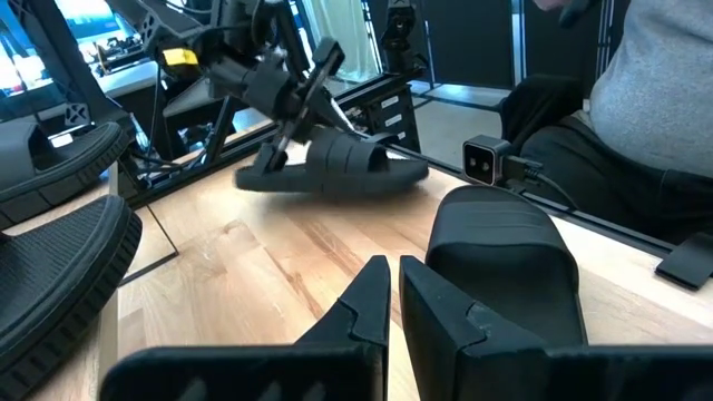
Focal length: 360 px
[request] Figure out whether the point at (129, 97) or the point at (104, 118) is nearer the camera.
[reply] the point at (104, 118)
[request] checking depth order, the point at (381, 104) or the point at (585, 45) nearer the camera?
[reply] the point at (381, 104)
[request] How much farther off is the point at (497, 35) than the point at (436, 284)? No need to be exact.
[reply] 252 cm
